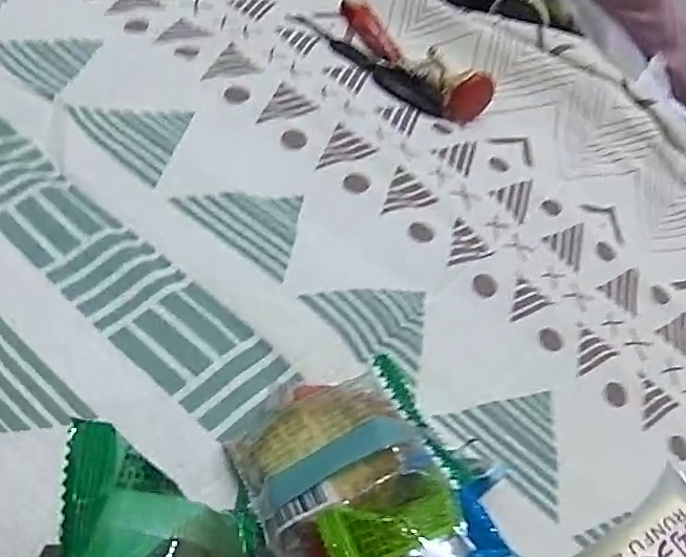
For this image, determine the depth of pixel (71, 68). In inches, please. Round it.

17 inches

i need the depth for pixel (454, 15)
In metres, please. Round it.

0.62 metres

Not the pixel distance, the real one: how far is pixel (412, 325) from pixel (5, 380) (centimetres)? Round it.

19 centimetres

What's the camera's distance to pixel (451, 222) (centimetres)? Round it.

46 centimetres

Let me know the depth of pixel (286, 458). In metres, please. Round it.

0.27 metres

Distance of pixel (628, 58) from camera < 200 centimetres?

Yes

